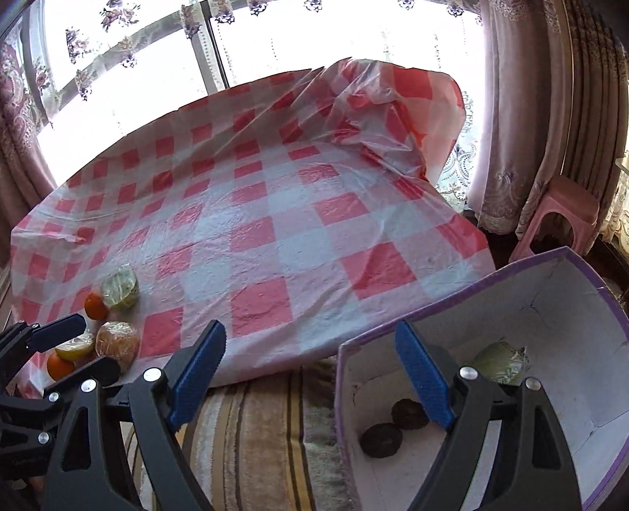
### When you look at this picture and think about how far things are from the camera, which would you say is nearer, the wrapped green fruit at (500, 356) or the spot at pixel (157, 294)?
wrapped green fruit at (500, 356)

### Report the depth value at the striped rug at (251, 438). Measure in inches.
5.4

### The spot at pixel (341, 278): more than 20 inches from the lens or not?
no

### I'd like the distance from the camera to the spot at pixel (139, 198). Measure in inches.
19.7

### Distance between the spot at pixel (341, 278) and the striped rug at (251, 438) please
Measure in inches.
6.1

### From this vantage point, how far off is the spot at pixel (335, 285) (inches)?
8.7

